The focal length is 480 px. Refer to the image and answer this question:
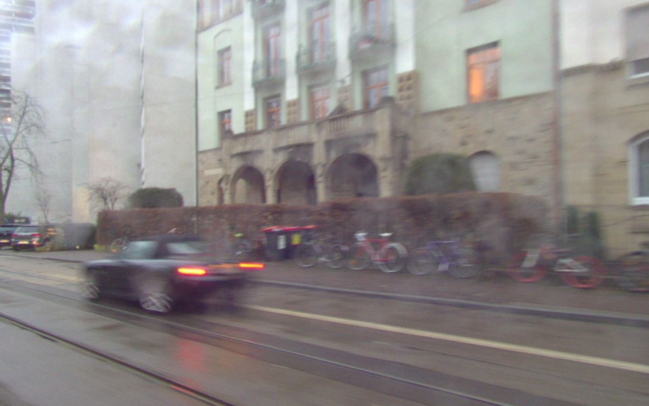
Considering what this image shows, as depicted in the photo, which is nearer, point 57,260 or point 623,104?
point 623,104

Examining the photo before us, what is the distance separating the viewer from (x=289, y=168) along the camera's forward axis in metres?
22.6

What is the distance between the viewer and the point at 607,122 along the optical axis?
14.6m

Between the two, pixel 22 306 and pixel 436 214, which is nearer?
pixel 22 306

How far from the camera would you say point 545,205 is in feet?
44.0

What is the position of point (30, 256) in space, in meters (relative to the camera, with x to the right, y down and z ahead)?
(-14.07, 2.48, 23.14)

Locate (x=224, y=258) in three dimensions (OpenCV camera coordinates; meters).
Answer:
(-1.54, 0.82, 7.40)

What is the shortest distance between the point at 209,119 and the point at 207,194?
13.8 feet

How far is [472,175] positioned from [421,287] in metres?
4.25

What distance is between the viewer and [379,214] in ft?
42.4

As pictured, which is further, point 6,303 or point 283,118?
point 283,118

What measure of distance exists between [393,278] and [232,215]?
724 cm

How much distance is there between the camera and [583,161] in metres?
14.7

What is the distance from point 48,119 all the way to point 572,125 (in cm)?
4910

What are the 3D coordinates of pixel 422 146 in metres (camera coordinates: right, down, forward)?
(3.76, -2.11, 18.56)

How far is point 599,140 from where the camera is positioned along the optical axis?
14637 millimetres

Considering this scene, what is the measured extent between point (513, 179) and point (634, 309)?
319 inches

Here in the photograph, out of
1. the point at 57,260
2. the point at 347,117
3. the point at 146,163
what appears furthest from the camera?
the point at 146,163

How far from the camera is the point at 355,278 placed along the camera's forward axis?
1163 centimetres

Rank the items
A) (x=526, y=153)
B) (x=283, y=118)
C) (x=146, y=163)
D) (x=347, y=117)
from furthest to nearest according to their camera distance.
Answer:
(x=146, y=163) > (x=283, y=118) > (x=347, y=117) > (x=526, y=153)

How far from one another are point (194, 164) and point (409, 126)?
1510 cm

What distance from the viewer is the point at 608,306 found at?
875 cm

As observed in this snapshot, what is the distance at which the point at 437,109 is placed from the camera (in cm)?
1820
